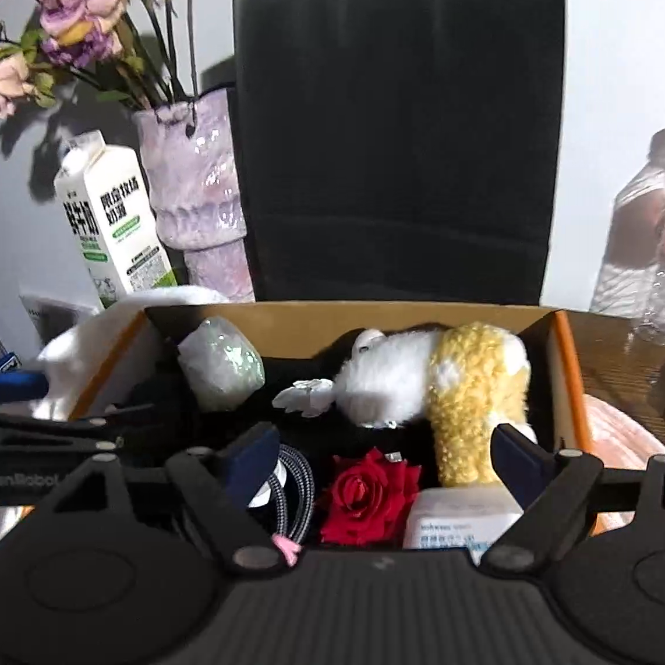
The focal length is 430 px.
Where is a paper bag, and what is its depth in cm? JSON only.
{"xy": [396, 141], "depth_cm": 28.9}
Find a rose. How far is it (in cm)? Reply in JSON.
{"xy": [367, 497], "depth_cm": 20.7}
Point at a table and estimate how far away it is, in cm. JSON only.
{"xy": [635, 351], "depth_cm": 38.1}
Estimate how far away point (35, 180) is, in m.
0.582
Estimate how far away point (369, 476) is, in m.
0.213
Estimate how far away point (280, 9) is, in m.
0.250
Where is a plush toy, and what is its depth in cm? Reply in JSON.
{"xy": [385, 380], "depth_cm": 24.7}
